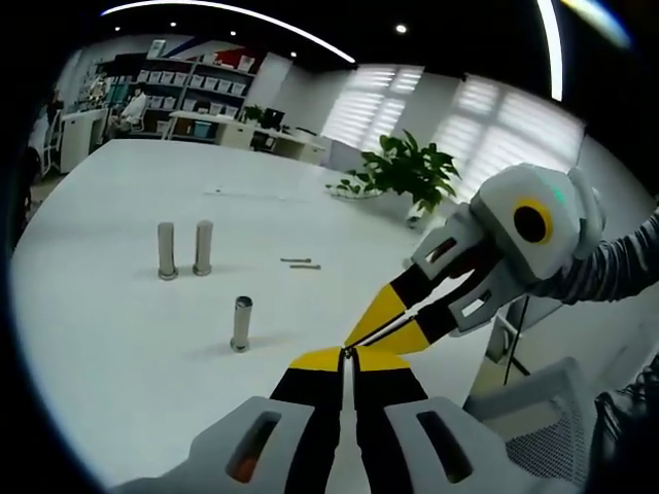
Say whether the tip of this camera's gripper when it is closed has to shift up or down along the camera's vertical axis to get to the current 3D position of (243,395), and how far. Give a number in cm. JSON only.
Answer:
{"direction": "down", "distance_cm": 6.2}

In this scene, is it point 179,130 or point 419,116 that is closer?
point 419,116

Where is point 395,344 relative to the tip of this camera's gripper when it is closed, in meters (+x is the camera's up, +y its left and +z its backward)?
(0.001, -0.030, -0.009)

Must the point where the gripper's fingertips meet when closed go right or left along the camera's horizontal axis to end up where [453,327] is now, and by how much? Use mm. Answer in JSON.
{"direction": "right", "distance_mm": 68}

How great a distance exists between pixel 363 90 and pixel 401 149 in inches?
140.34

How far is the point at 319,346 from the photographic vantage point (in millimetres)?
224

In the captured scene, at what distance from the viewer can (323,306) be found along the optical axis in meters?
0.283

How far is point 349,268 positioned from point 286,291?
0.488 feet

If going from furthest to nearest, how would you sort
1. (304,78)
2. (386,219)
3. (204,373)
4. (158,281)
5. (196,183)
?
(304,78) → (386,219) → (196,183) → (158,281) → (204,373)

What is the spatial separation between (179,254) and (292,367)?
9.90 inches

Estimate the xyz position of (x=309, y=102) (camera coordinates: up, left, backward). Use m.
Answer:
(3.607, 0.802, -4.330)

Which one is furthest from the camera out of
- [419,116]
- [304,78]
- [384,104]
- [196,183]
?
[304,78]

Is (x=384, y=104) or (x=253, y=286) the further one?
(x=384, y=104)

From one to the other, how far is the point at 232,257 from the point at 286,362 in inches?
6.68

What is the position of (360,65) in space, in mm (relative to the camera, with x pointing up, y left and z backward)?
(3865, -377, -3280)

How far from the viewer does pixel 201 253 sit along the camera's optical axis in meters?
0.215

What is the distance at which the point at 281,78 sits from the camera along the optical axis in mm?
3879

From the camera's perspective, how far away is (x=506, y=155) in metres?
1.745

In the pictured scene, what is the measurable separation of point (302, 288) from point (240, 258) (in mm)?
99

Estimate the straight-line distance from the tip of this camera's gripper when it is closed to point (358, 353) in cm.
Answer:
2.0

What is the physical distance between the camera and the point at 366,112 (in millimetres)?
3198

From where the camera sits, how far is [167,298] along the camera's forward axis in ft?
0.571

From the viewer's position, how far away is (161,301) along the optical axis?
16.7 cm

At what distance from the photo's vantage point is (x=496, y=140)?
1789 mm

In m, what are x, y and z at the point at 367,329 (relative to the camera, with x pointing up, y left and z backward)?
(-0.049, -0.015, -0.131)

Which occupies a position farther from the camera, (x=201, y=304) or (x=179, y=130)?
(x=179, y=130)

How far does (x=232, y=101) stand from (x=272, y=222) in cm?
509.6
